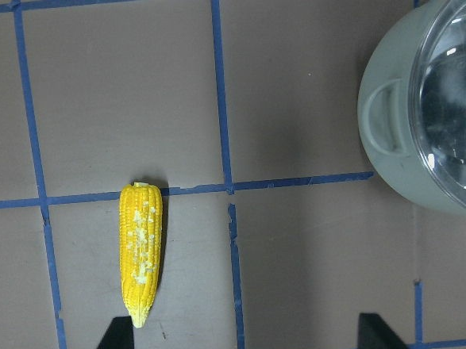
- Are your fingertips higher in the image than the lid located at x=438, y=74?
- No
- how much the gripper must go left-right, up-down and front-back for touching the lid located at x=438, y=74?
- Right 0.237 m, up 0.159 m, forward 0.272 m
